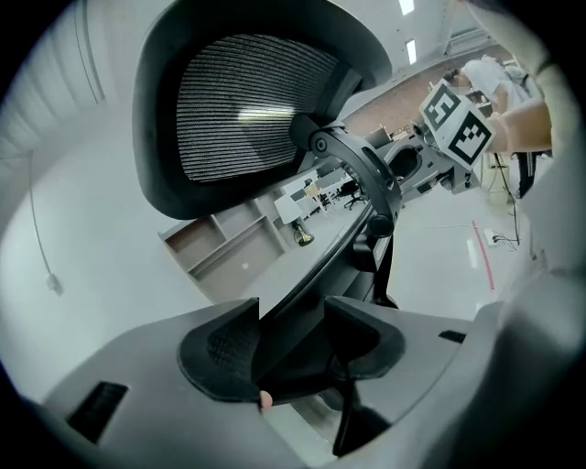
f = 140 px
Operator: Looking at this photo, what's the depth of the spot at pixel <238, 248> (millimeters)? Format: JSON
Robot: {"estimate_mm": 910}
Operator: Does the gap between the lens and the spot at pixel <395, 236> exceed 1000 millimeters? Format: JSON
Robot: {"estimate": true}
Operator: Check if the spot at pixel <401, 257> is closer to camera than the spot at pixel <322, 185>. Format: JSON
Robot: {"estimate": true}
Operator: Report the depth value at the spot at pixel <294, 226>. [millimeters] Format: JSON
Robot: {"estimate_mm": 1017}
